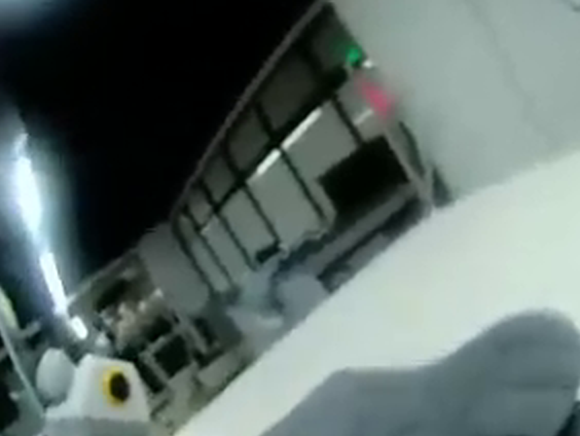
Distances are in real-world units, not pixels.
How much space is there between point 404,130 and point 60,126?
304.0 centimetres

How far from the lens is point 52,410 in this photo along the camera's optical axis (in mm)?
265

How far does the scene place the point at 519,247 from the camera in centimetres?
40.1

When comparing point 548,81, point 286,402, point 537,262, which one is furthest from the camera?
point 548,81

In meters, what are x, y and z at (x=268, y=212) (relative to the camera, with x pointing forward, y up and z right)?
(5.117, 0.063, -0.255)

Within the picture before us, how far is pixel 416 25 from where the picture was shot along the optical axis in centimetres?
256.2

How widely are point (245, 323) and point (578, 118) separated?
2356mm

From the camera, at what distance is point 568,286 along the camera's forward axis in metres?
0.260

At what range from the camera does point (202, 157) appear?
550.5 cm

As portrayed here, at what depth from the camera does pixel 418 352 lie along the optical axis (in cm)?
33.2

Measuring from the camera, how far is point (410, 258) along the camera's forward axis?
690 mm

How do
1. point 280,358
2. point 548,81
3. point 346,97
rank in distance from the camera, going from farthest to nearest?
point 346,97, point 548,81, point 280,358

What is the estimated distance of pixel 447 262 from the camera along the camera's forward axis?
1.730 feet

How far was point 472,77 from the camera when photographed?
7.918ft

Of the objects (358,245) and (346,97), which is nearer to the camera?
(358,245)

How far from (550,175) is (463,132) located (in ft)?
7.094

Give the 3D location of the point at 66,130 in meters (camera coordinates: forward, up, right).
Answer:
(3.723, 0.877, -2.169)

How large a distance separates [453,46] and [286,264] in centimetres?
165.3

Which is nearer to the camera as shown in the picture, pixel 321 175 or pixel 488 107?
pixel 488 107

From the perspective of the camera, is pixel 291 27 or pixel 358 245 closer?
pixel 358 245

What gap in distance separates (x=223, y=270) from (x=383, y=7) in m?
4.363

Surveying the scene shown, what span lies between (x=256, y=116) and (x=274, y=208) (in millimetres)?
1077

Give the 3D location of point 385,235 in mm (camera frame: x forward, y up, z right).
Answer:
(2511, -102, 559)
